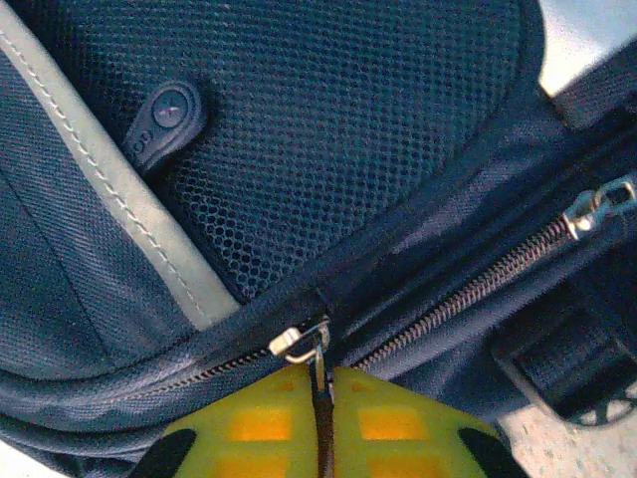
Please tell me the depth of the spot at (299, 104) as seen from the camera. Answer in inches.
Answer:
4.1 inches
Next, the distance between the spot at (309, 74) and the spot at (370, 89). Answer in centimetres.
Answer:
1.7 centimetres
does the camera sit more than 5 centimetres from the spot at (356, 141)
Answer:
yep
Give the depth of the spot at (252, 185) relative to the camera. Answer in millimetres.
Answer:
104 millimetres
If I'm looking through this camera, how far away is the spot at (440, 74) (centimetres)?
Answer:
10.2 centimetres
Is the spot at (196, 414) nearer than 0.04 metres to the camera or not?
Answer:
nope
